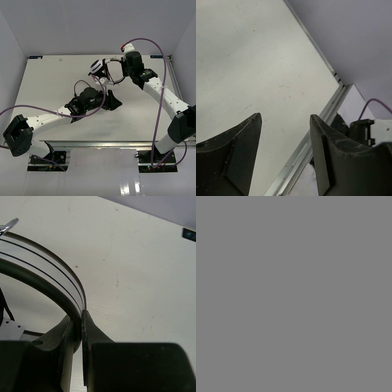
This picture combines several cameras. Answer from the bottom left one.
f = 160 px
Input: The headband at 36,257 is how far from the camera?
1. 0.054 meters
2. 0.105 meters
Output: 2. 0.105 meters
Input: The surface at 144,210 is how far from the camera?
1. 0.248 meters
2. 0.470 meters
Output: 2. 0.470 meters
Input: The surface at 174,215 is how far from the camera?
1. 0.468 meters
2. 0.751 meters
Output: 1. 0.468 meters
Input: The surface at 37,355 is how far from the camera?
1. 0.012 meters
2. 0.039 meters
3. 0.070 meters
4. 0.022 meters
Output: 2. 0.039 meters
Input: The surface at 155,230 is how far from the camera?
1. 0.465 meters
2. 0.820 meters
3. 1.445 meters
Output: 1. 0.465 meters
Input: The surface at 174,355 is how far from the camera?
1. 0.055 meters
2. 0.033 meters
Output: 2. 0.033 meters
